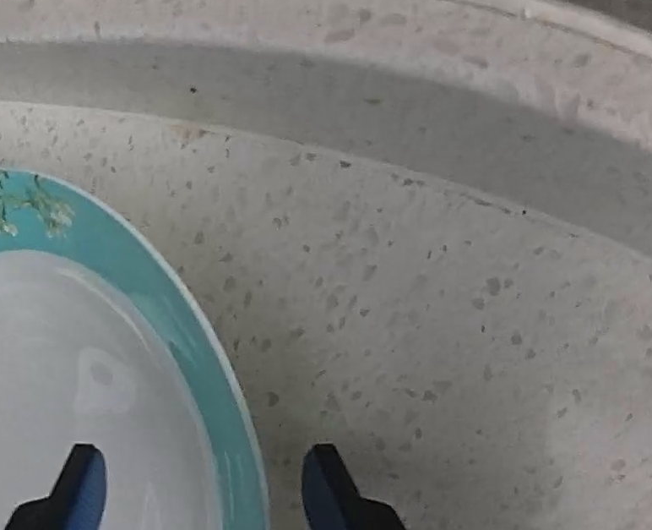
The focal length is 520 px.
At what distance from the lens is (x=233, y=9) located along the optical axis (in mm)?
76

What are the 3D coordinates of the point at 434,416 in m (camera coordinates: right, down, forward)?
(0.027, 0.035, 0.119)

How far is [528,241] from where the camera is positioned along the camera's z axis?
115mm

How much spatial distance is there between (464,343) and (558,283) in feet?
0.089

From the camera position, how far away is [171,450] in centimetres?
12.8

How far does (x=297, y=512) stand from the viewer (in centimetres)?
12.5

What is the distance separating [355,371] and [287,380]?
18mm

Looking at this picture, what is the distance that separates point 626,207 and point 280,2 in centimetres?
7.0

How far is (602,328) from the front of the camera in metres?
0.110

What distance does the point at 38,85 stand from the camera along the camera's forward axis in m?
0.133

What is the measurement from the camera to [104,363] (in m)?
0.136

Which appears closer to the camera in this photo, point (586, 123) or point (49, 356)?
point (586, 123)

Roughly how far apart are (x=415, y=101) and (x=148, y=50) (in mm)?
50

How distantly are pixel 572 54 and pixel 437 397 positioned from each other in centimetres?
8.3

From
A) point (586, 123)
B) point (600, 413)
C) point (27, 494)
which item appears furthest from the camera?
point (27, 494)

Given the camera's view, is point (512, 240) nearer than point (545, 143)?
No

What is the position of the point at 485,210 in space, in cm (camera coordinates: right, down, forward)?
(3.8, -1.3, 11.9)

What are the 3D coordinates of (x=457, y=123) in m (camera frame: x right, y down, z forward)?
(0.023, -0.024, 0.083)

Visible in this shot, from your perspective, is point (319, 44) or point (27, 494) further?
point (27, 494)

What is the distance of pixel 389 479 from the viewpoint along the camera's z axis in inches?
4.72

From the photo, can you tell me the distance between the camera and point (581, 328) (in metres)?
0.111

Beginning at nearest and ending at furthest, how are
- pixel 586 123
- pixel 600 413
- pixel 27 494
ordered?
pixel 586 123 → pixel 600 413 → pixel 27 494

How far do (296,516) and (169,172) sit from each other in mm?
102
